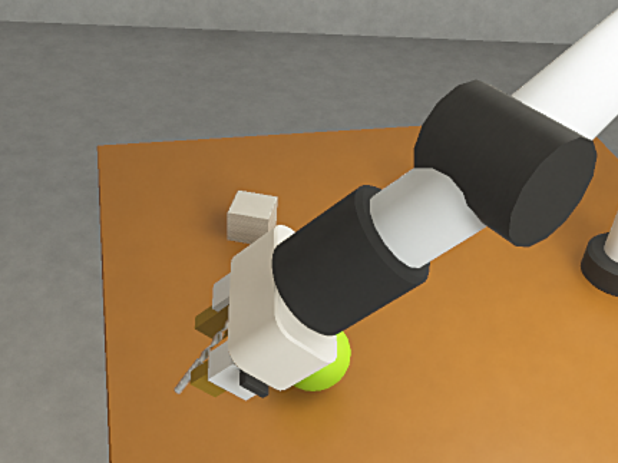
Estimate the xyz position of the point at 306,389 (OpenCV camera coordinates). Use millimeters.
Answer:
(-3, 145, 731)

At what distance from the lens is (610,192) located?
3.470 ft

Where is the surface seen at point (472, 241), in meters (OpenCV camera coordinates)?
(0.194, 0.012, 0.954)

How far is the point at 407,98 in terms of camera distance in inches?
109.61

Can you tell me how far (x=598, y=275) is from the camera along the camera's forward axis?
888 mm

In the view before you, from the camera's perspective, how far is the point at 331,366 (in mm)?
716

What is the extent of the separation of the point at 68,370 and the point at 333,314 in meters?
1.381

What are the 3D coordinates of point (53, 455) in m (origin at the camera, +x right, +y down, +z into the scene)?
(-0.497, 0.435, 1.526)

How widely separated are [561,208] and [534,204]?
0.029 m

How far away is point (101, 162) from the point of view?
1.033 m

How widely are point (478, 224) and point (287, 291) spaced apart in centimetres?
11.3

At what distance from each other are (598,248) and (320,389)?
0.378m

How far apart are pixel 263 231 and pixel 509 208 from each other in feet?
1.783

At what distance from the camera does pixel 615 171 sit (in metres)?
1.101

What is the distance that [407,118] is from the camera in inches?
105.21

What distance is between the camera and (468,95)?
1.348 feet

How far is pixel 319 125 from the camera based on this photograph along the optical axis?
2597mm
